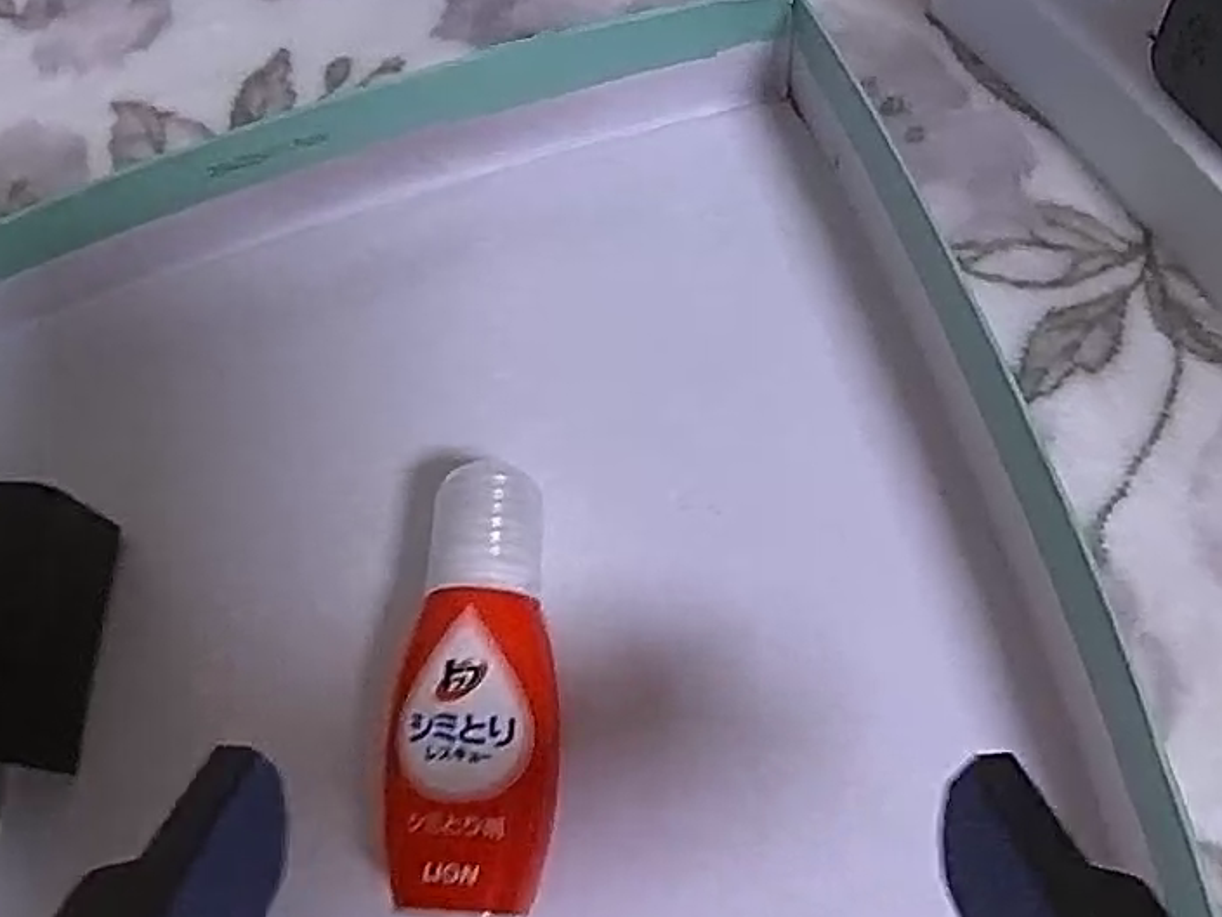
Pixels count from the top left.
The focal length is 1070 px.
(1) From the camera's view, which way should the white power strip be slid if it is meant to get closer to the orange bottle at pixel (462, 728) sideways: right or left?
Solution: left
(2) To bring the orange bottle at pixel (462, 728) toward the white power strip, should the gripper drag it leftward in the image?
Solution: no
(3) In pixel coordinates where y counts downward from the top row, which of the orange bottle at pixel (462, 728) or the white power strip has the larger y value?
Solution: the orange bottle
(4) Treating the image as a 2D array with row 0 at the bottom, is the white power strip in a higher-numbered row than the orange bottle at pixel (462, 728)?
Solution: yes
